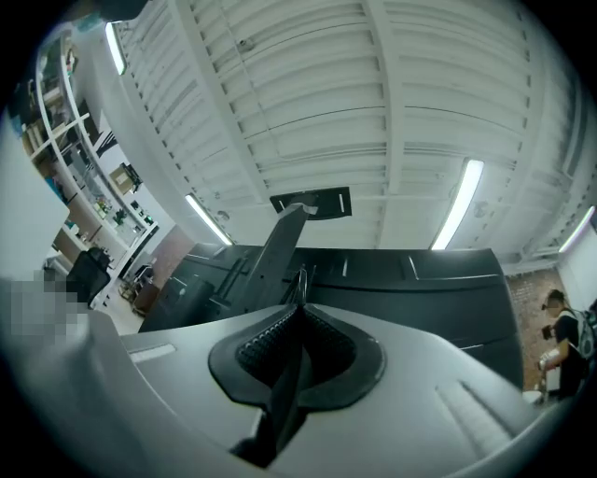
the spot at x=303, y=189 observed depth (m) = 1.64
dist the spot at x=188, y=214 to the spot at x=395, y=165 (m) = 3.51
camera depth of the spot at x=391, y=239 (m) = 1.73
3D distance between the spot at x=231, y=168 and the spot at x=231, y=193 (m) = 0.44
